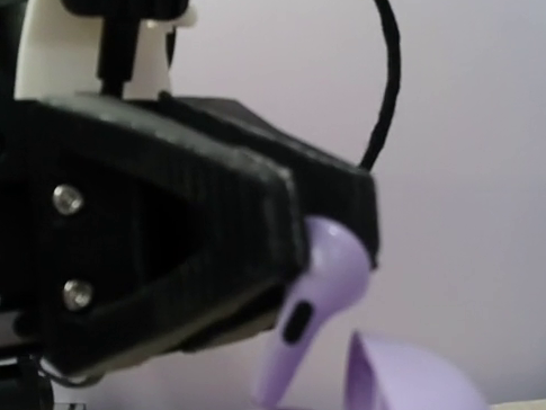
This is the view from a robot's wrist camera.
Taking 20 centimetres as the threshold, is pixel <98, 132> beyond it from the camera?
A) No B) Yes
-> A
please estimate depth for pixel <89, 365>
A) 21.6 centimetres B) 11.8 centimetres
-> B
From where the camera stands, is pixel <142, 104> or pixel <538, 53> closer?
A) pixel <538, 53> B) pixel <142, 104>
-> B
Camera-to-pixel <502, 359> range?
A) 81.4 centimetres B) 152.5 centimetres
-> A
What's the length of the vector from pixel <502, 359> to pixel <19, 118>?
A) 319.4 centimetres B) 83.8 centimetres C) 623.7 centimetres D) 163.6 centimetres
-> B
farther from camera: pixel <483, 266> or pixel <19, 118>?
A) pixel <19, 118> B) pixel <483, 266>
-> B
